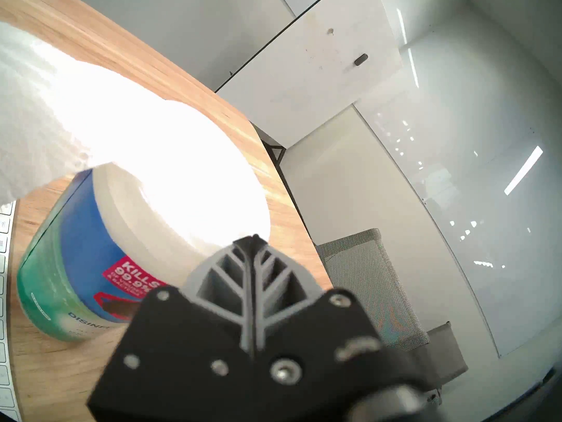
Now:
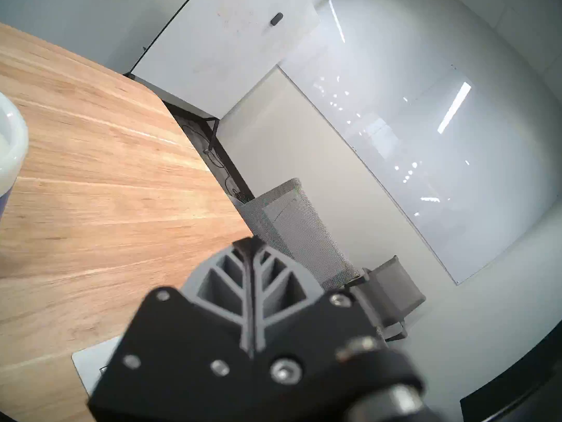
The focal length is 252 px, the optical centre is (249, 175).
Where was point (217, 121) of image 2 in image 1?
[284, 150]
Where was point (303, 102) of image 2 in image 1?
[374, 145]
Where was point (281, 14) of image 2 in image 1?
[365, 56]
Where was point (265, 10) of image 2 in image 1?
[350, 50]
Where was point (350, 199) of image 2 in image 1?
[410, 254]
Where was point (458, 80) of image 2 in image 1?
[532, 144]
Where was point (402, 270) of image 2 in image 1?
[451, 337]
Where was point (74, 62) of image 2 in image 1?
[188, 82]
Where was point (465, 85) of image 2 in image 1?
[537, 150]
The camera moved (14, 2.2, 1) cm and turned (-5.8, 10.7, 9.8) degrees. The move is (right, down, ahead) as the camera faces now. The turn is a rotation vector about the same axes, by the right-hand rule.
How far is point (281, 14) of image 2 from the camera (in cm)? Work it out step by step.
Match in image 1: (365, 56)
Lens distortion: too large to triangulate
Depth ≈ 215.6 cm
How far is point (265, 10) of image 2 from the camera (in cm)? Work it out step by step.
Match in image 1: (350, 50)
Lens distortion: too large to triangulate
Depth ≈ 204.4 cm
